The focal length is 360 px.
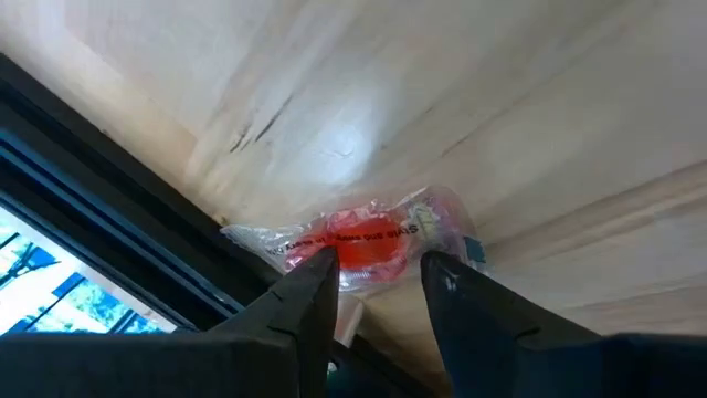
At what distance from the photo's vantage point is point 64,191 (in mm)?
153

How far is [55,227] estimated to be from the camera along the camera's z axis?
17.1 centimetres

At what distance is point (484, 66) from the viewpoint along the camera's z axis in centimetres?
6.8

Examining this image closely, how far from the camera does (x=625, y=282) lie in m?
0.086

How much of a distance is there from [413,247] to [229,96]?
0.066 m

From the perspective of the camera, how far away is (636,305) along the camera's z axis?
3.51 inches

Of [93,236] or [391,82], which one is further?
[93,236]

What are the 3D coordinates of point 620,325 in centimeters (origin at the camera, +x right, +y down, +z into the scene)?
(7.1, 3.3, 9.5)

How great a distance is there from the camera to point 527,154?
0.251ft

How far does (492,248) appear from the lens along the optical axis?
0.096 meters

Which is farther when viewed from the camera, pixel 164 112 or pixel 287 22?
pixel 164 112

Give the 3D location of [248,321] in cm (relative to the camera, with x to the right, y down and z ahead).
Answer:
(-1.9, 2.1, 6.2)

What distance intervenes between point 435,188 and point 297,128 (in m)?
0.039

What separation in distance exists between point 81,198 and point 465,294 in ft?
0.536

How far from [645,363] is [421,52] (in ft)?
0.197

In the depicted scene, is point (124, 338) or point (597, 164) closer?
point (124, 338)

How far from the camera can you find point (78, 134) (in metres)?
0.131
